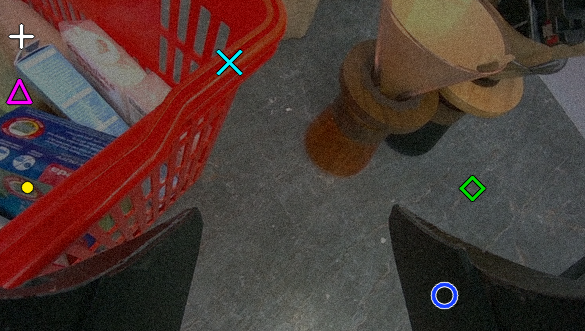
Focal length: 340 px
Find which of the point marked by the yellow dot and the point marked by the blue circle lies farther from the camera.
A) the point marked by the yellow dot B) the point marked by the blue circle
A
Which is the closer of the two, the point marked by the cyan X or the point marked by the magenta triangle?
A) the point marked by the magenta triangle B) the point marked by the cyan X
B
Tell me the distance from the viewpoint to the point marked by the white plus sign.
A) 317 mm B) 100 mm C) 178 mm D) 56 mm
A
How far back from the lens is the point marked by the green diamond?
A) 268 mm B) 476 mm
B
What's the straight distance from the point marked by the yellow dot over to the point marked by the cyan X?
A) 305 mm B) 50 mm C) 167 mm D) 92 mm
C
